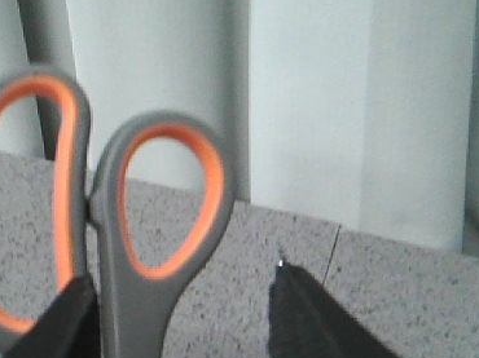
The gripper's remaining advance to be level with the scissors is 4 centimeters.
